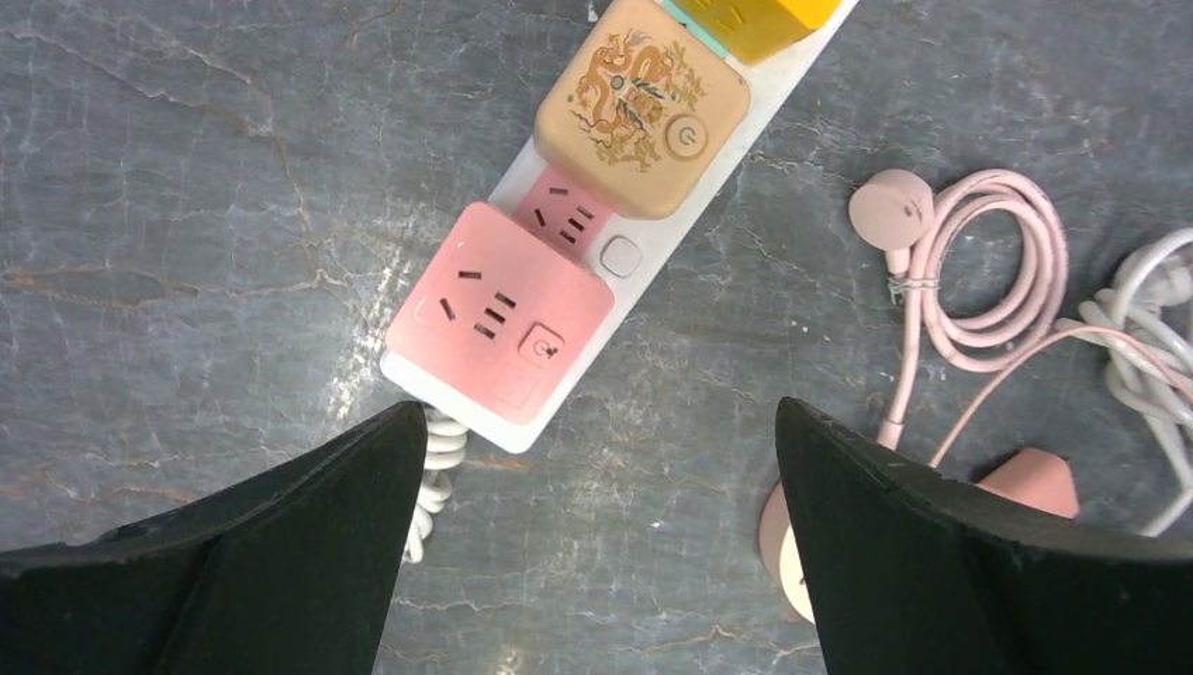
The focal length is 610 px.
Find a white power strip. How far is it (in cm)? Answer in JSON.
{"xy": [656, 235], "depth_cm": 26.6}
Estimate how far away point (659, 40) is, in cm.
19.3
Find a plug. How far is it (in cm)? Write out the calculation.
Pixel: (502, 312)
Endpoints: (426, 268), (571, 364)
Apparent size = √((571 − 426)² + (364 − 268)²) = 174 px
Actual size ≈ 5.8 cm
Depth = focal length × actual size ÷ apparent size = 610 × 5.8 ÷ 174 = 20.3 cm
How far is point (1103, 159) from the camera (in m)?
0.322
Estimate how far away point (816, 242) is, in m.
0.309
